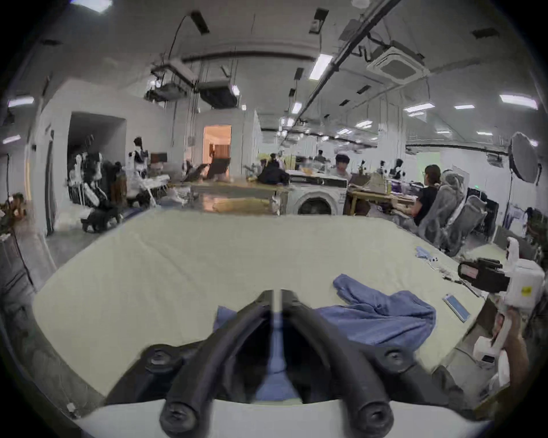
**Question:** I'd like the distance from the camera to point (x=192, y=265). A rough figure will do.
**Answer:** 498 mm

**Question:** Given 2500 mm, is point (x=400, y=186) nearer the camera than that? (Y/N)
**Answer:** Y

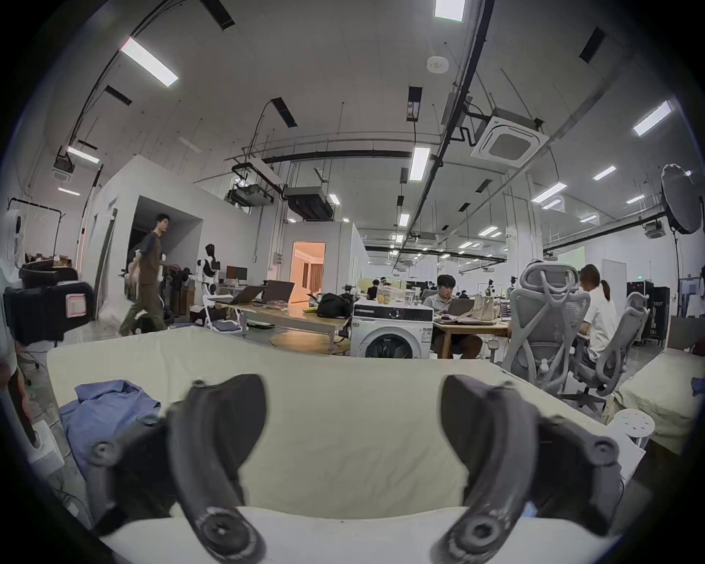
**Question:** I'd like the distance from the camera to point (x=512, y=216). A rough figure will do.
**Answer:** 5279 mm

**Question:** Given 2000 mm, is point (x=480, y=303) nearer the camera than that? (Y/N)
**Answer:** Y

